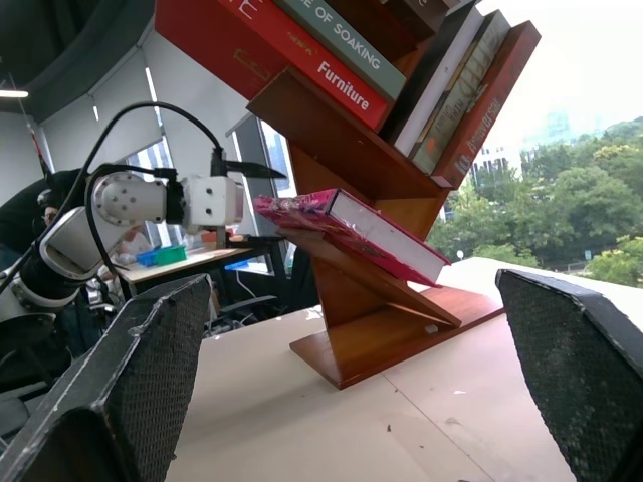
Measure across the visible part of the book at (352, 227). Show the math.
Physical size ≈ 19.9 cm
Edge pixels: (274, 197), (447, 263)
Apparent size = √((447 - 274)² + (263 - 197)²) = 185 px
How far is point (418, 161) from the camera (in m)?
0.454
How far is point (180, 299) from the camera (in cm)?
8.3
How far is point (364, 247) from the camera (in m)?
0.401
